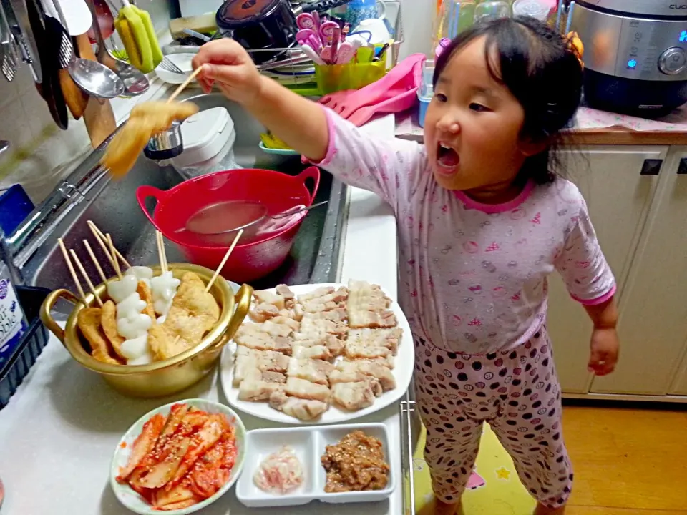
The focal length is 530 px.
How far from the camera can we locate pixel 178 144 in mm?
1094

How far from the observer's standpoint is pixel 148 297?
0.69m

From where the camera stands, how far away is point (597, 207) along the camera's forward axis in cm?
137

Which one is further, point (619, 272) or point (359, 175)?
point (619, 272)

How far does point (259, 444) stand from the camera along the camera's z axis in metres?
0.58

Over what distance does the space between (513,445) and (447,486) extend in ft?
0.70

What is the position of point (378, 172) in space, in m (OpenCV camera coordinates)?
(0.06, -0.14, 0.89)

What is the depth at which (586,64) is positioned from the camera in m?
1.27

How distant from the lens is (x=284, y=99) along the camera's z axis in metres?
0.78

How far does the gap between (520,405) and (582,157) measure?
23.4 inches

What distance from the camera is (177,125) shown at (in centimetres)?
108

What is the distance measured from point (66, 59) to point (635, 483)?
1739mm

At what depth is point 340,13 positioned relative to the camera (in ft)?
5.11

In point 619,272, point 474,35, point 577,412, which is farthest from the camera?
point 577,412

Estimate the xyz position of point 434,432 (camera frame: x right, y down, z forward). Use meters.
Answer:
(0.20, 0.38, 1.14)

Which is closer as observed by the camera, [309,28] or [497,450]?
[309,28]

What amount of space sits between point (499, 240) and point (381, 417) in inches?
14.9

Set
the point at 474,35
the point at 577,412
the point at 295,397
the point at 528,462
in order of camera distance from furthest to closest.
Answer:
the point at 577,412, the point at 528,462, the point at 474,35, the point at 295,397

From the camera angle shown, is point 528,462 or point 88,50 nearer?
point 88,50

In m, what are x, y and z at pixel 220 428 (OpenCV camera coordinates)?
(-0.13, 0.19, 0.58)

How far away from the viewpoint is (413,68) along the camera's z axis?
51.6 inches

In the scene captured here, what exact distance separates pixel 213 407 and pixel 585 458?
138cm

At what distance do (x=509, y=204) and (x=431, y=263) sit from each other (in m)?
0.16
